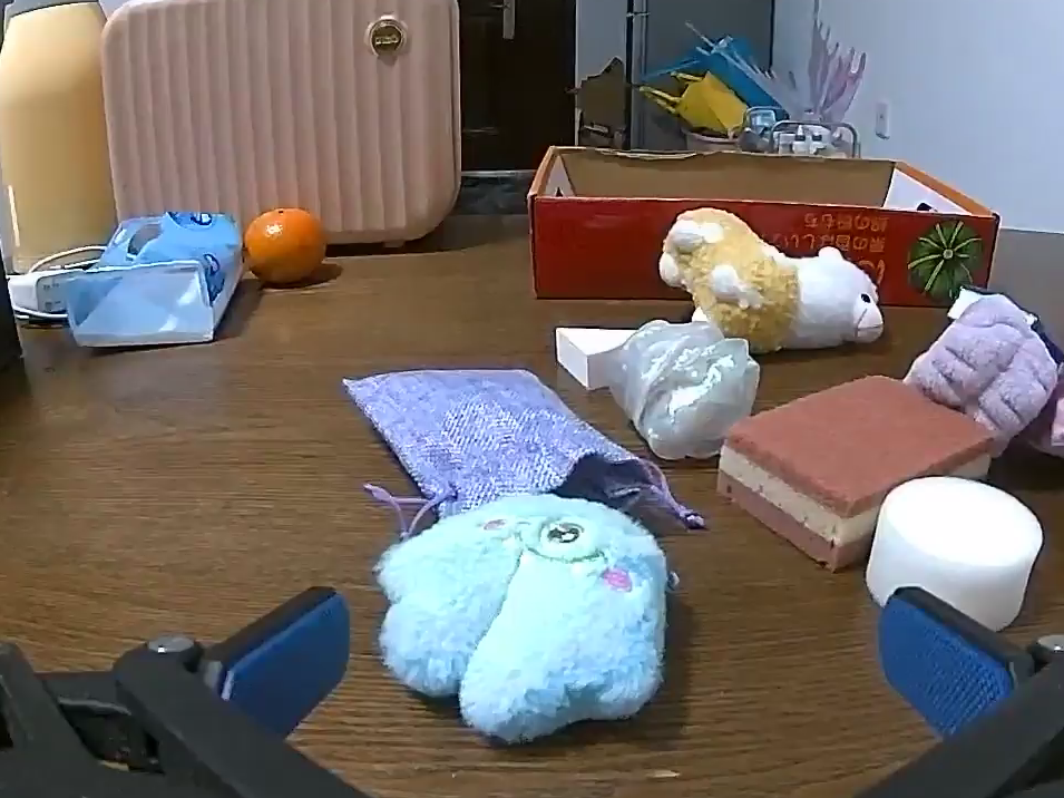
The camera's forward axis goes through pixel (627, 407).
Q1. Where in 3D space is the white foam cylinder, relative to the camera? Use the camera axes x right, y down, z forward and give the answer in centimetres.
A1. (11.1, 4.9, 25.7)

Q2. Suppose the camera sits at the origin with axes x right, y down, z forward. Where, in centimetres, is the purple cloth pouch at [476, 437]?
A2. (-5.3, 1.7, 30.9)

